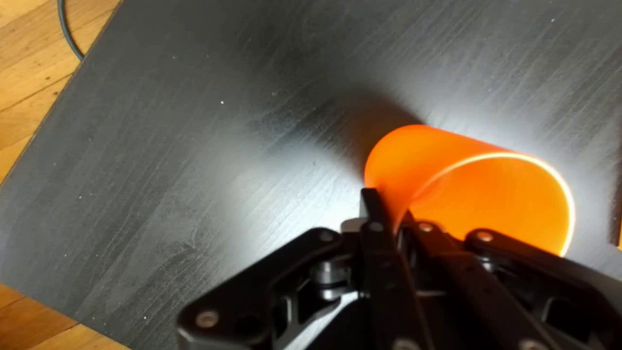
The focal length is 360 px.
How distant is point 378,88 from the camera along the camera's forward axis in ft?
0.69

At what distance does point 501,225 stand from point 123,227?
21.3cm

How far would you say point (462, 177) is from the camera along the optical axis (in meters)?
0.20

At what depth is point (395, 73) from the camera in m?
0.21

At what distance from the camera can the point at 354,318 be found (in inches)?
3.44

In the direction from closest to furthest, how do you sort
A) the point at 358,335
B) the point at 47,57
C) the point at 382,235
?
the point at 358,335
the point at 382,235
the point at 47,57

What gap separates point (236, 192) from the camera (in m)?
0.22

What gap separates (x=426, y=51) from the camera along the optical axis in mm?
205

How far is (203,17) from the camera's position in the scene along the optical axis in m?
0.19

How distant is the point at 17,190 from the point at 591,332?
27.2 centimetres

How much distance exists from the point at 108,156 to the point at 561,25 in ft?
0.90

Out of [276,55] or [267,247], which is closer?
[276,55]

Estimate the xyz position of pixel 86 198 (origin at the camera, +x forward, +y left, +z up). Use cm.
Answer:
(21.3, 13.6, -1.3)

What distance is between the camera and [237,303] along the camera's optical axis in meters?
0.09

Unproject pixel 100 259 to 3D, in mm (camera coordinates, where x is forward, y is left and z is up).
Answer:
(226, 135, -53)

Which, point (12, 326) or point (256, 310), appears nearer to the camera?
point (256, 310)

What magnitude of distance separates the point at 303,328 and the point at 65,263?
0.622 ft
